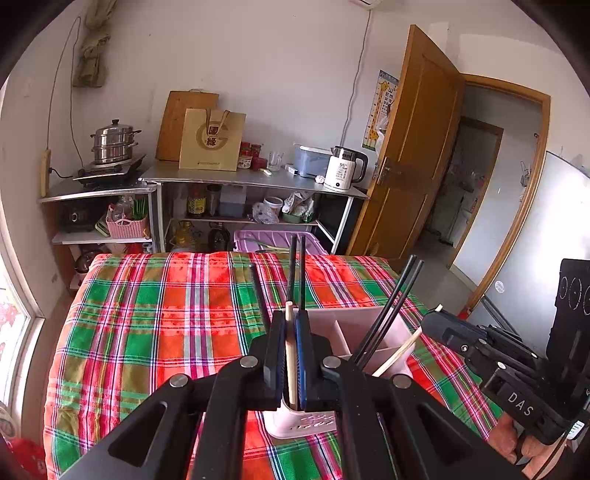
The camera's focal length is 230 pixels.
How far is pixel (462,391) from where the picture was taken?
Looks like 284 mm.

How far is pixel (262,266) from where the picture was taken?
Looks like 490 mm.

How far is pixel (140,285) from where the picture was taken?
Looks like 355 mm.

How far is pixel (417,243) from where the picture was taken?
Looks like 2867 mm.

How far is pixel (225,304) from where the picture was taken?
Looks like 380 mm.

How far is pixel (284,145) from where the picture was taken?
Looks like 1355 mm.

